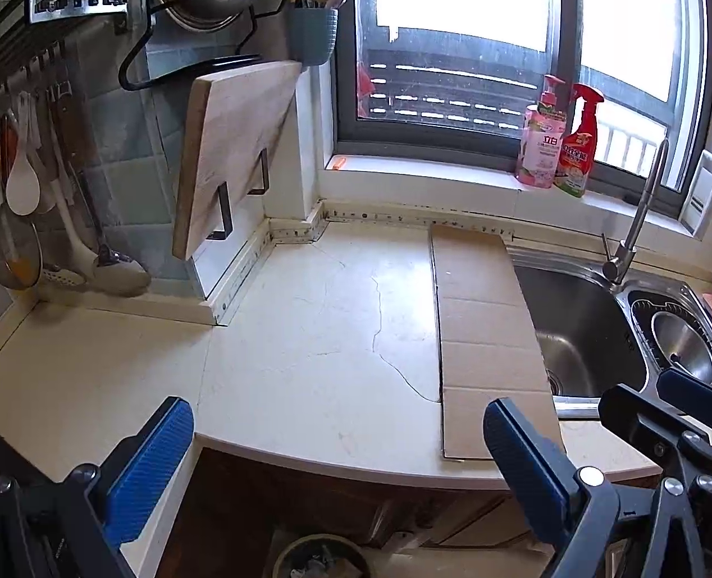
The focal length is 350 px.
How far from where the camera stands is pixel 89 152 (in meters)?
0.33

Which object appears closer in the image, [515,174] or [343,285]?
[343,285]

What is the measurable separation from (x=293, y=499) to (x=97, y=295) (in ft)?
1.73

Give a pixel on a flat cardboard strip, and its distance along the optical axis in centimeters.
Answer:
(488, 338), 48.5 centimeters

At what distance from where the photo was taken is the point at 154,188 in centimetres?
37.6

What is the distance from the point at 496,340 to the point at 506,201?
368 millimetres

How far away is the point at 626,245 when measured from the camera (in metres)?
0.58

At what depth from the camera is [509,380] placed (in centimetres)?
42.5

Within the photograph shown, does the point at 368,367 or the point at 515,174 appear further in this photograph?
the point at 515,174

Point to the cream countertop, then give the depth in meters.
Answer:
[314, 327], 0.509 meters

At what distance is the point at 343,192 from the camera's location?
29.26 inches

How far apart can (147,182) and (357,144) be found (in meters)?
0.53

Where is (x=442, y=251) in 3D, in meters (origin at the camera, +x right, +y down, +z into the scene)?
(0.168, -0.074, 0.657)

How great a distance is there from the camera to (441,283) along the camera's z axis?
583 mm

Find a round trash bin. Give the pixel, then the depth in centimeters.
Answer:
(322, 574), 69.4 centimeters

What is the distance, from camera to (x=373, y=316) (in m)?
0.53

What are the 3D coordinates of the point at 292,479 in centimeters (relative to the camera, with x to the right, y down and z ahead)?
(-9.1, 28.0, 44.9)

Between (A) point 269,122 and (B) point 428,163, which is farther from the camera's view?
(B) point 428,163

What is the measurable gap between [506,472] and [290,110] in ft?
1.99

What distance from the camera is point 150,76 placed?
0.927 ft
